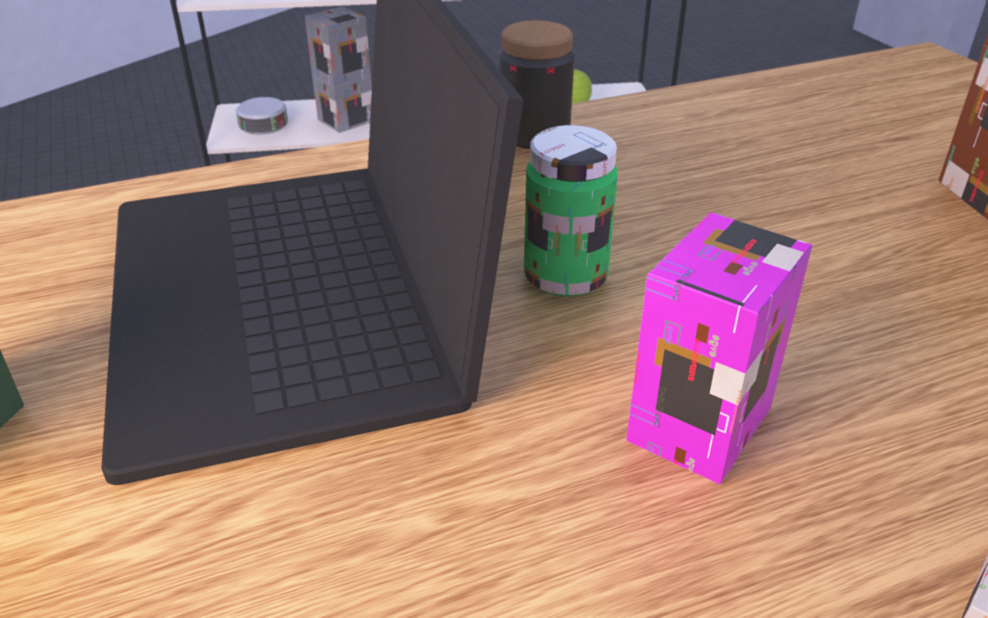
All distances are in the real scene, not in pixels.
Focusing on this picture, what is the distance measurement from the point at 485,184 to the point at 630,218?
28.4 cm

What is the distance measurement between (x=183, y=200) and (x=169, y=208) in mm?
15

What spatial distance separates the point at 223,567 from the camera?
1.448 feet

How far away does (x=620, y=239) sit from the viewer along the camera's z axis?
689 millimetres

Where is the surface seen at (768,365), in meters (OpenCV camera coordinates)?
(0.150, 0.031, 0.480)

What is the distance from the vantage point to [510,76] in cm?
77.6

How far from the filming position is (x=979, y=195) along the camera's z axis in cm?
71.8

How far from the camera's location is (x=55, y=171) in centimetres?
241.1

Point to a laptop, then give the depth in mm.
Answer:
[320, 276], 627 mm

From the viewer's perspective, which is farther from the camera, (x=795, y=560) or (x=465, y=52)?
(x=465, y=52)

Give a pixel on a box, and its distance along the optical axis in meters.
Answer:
[714, 342], 0.439 meters

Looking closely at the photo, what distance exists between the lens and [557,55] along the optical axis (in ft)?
2.503

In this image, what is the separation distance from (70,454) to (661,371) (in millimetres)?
337

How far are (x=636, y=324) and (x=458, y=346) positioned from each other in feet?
0.466

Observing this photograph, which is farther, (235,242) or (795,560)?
(235,242)

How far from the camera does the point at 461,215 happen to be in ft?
1.647

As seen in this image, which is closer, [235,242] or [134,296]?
[134,296]

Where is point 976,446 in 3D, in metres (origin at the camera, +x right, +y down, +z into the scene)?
(0.279, 0.079, 0.510)

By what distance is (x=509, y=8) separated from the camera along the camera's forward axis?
352.4cm
